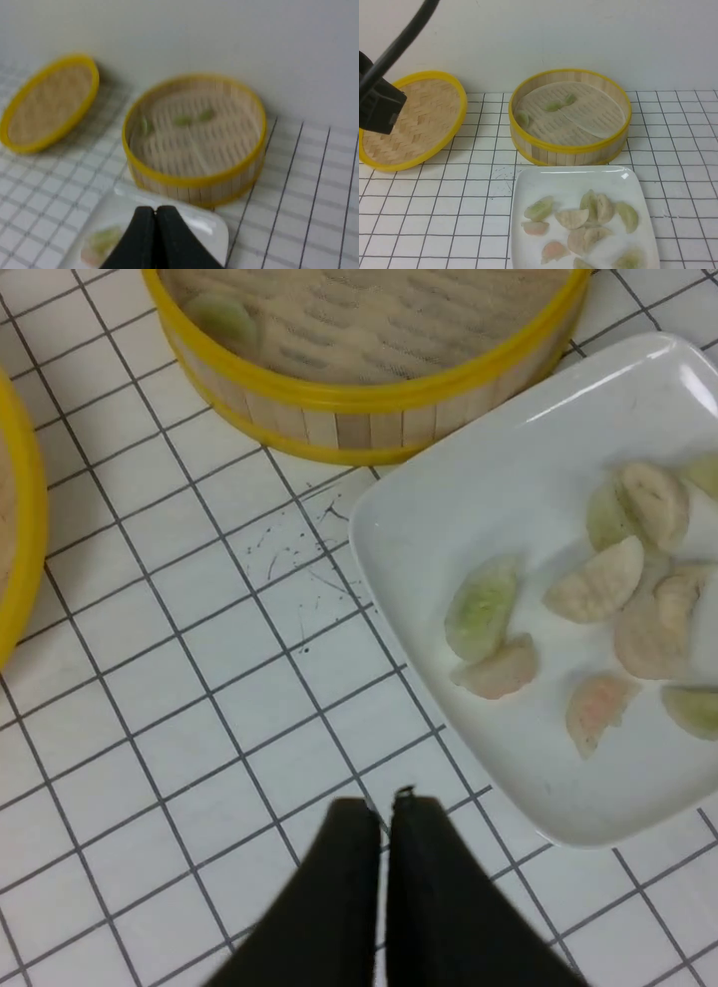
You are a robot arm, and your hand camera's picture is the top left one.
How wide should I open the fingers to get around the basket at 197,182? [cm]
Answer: 26.3cm.
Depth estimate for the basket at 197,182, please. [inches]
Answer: 21.2in.
